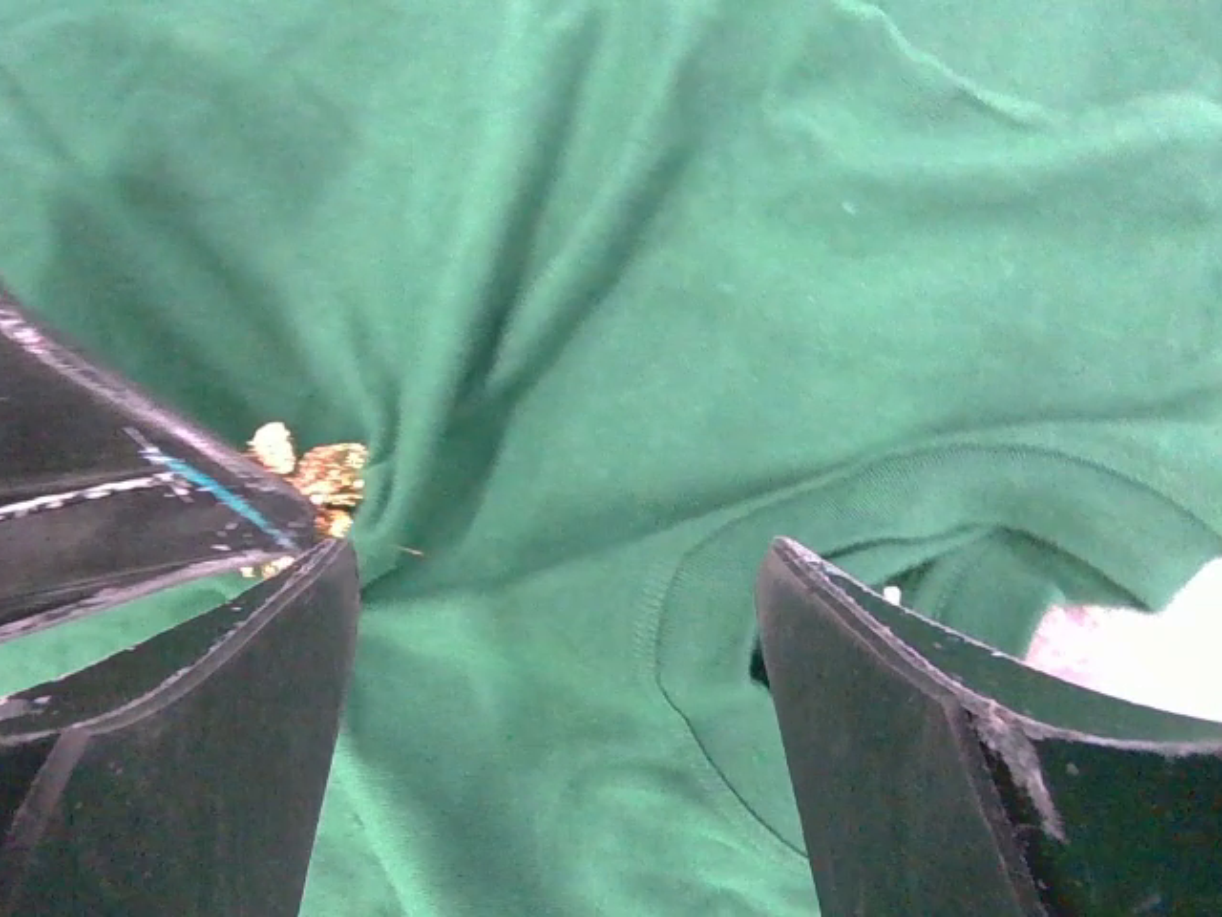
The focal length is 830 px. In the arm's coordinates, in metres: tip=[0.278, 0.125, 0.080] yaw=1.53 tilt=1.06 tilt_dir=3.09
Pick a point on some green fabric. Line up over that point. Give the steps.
Green fabric: pixel (722, 272)
Spot straight below the gripper: (555, 571)
Error right in the picture ≈ 0.047 m
Error up in the picture ≈ 0.083 m
Picture right, in the arm's axes = (cos(yaw), sin(yaw)) = (cos(1.53), sin(1.53)) = (0.041, 0.999)
Picture up, in the arm's axes = (-sin(yaw), cos(yaw)) = (-0.999, 0.041)
Move = error right * picture right + error up * picture up = 0.047 * (0.041, 0.999) + 0.083 * (-0.999, 0.041) = (-0.081, 0.050) m
Goal = tip + move = (0.278, 0.125) + (-0.081, 0.050) = (0.197, 0.175) m
Length of the move = sqrt((-0.081)^2 + 0.050^2) = 0.095 m
Lined up to begin with (within 0.02 m)? 0.095 >= 0.02, so no
